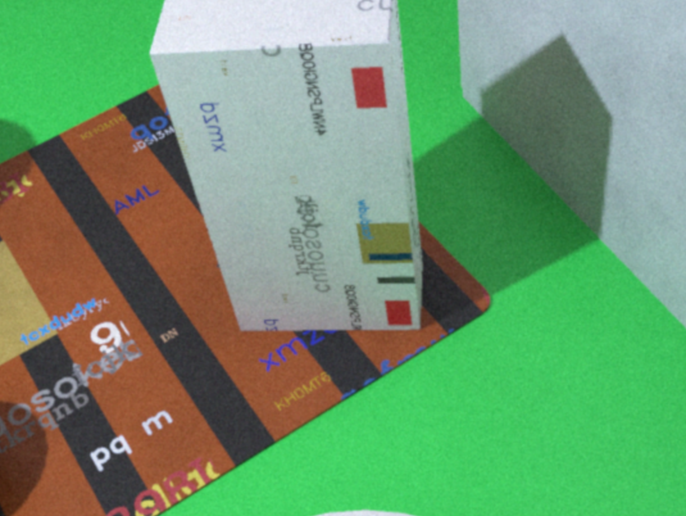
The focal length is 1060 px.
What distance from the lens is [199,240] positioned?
553 millimetres

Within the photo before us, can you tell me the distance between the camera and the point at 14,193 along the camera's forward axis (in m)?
0.592

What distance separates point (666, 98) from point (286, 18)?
0.154 meters

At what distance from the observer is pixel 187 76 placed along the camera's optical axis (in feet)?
1.271

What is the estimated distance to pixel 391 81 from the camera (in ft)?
1.254

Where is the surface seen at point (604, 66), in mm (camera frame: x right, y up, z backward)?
(110, 81, -450)

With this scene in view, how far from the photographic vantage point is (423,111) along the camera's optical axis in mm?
598

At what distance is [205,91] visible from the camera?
393mm

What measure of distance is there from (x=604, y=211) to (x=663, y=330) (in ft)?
0.207

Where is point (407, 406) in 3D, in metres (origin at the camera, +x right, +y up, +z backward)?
(0.029, -0.067, -0.479)

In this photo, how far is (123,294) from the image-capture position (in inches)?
21.12

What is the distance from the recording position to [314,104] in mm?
394

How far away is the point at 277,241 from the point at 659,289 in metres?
0.180

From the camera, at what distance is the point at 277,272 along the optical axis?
0.475 m

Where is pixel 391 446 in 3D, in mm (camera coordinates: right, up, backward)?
(21, -82, -467)
